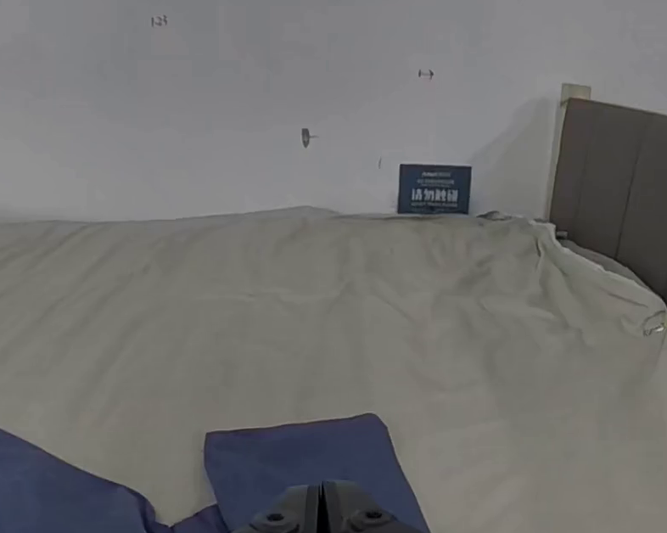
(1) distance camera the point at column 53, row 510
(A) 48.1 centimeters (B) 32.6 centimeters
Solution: (B) 32.6 centimeters
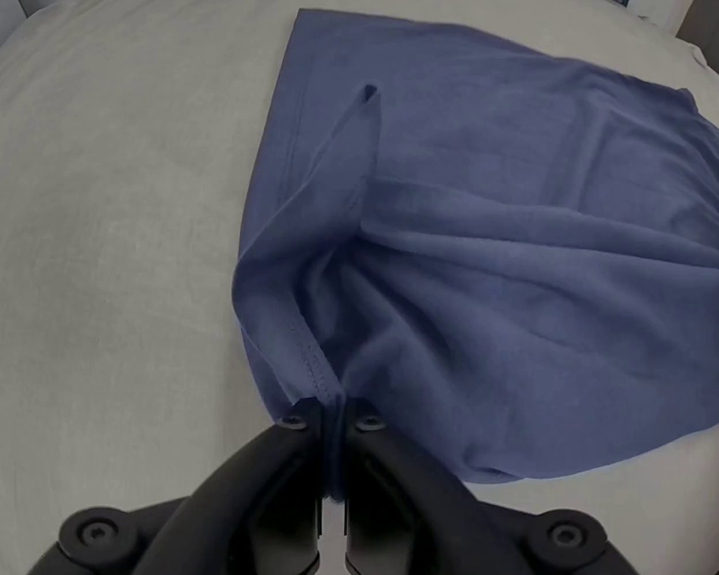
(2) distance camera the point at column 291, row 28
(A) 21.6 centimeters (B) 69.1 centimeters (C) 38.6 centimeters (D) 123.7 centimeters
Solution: (A) 21.6 centimeters
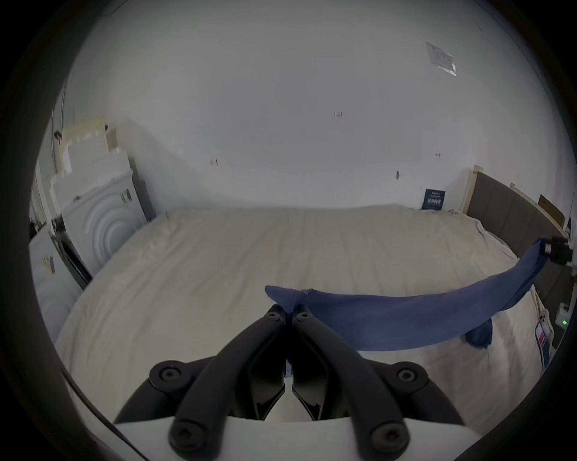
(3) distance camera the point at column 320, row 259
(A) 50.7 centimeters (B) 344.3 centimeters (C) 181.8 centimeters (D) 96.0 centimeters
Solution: (A) 50.7 centimeters
